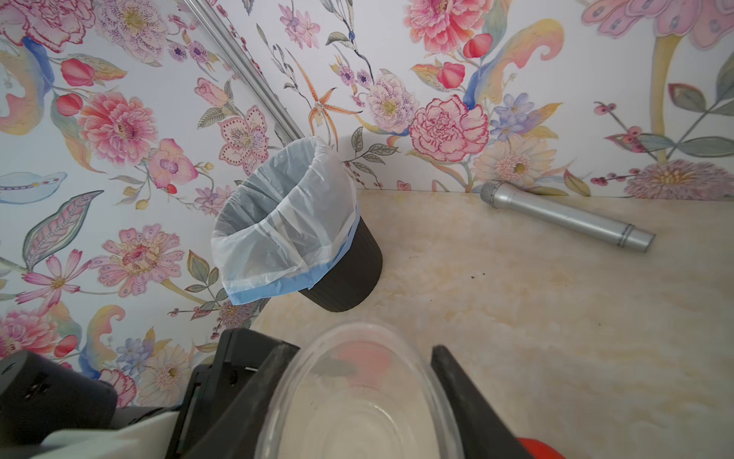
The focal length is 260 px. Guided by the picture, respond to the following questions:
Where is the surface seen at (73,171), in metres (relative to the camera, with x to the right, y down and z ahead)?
(-0.538, -0.084, 0.483)

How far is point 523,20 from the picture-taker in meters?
0.308

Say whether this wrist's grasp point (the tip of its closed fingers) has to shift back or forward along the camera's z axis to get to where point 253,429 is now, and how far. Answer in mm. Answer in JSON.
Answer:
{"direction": "back", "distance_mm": 29}

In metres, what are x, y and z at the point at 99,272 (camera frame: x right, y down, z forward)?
(-0.526, 0.100, 0.522)

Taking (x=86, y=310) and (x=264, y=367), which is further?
(x=86, y=310)

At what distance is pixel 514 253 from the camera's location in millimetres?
425

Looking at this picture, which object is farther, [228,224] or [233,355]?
[228,224]

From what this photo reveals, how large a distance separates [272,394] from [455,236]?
0.485 meters

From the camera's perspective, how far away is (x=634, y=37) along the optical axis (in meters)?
0.270

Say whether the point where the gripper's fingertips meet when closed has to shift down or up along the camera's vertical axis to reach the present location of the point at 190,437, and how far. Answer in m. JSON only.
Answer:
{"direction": "down", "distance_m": 0.061}

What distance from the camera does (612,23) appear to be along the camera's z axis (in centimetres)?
27.1

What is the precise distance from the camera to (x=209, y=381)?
154 millimetres

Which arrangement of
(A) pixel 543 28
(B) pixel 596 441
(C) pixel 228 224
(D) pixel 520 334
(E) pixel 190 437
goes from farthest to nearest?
(C) pixel 228 224
(D) pixel 520 334
(A) pixel 543 28
(B) pixel 596 441
(E) pixel 190 437

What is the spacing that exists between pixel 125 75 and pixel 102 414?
0.616m

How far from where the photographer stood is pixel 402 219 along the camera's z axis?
623 millimetres

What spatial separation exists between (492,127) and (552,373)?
13.22 inches

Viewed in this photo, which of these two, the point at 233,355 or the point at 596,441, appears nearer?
the point at 233,355

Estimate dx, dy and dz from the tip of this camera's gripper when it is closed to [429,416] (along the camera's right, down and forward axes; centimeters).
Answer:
(2.1, 0.4, -1.8)

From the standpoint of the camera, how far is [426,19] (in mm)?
364

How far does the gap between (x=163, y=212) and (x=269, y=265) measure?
1.214ft

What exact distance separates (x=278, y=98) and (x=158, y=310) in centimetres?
57.3

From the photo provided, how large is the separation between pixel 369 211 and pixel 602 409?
0.543 m

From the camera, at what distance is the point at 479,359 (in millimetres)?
358

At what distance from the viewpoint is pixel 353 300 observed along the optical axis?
0.517 metres

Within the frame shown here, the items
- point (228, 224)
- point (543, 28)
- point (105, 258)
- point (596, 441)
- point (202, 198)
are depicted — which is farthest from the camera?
point (202, 198)

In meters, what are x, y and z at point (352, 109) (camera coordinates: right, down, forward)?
(-0.013, -0.230, 0.574)

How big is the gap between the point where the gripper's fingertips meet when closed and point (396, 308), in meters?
0.405
